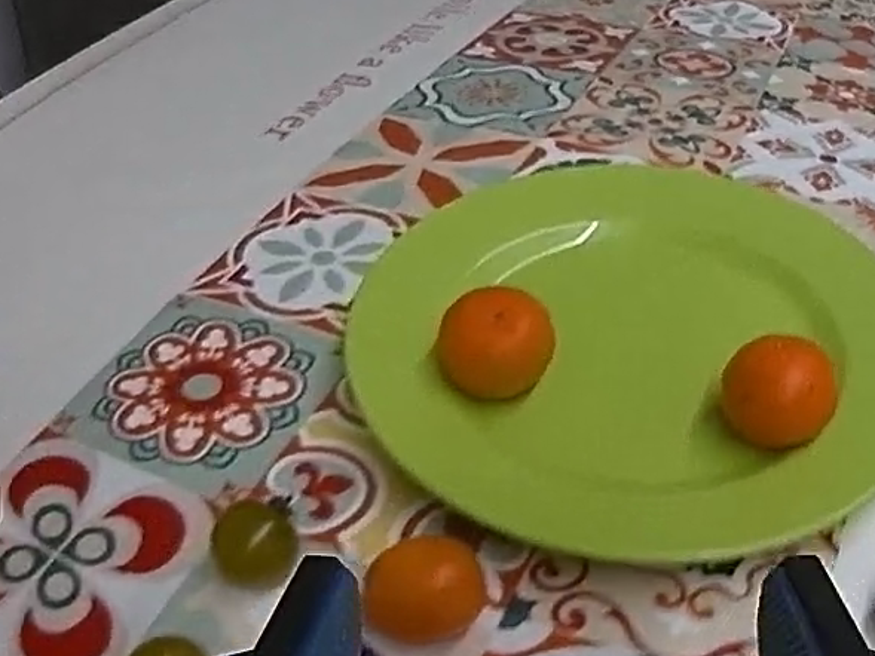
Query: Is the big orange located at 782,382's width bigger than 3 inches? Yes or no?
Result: no
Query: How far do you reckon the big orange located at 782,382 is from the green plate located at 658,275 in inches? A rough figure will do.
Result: 4
